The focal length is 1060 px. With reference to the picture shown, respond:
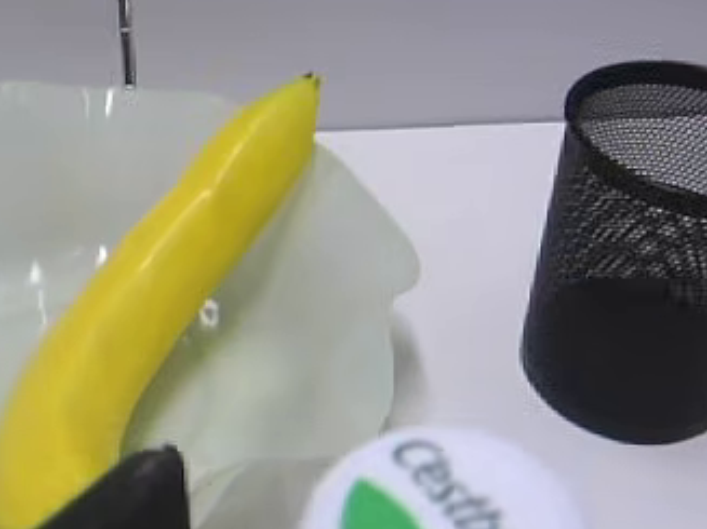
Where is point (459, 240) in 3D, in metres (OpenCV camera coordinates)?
(0.042, -0.009, 0.416)

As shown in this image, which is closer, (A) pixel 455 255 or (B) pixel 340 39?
(A) pixel 455 255

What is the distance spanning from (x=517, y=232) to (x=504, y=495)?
1.067 feet

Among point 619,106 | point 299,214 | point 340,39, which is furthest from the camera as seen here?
point 340,39

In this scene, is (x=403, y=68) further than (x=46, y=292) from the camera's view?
Yes

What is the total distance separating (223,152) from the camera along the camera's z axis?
352 mm

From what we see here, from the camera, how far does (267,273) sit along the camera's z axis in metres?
0.37

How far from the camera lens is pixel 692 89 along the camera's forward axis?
33.3 cm

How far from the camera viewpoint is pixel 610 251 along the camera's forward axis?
1.016 ft

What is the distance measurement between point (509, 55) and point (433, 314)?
0.534 feet

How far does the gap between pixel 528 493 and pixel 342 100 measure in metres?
0.40

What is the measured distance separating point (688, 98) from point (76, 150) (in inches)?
8.44

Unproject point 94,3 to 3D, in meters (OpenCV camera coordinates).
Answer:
(-0.105, -0.107, 0.444)

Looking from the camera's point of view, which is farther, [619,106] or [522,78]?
[522,78]

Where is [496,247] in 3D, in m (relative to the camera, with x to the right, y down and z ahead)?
(0.056, -0.007, 0.414)

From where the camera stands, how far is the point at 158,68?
0.47m

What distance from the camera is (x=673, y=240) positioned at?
0.972 ft

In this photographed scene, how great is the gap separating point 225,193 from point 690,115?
0.501ft

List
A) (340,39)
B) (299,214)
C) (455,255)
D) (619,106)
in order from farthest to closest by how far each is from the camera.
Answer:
(340,39)
(455,255)
(299,214)
(619,106)

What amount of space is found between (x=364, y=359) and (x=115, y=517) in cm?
20.3

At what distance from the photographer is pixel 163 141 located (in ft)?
1.27

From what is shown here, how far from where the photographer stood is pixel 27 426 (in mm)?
289

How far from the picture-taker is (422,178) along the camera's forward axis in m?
0.45
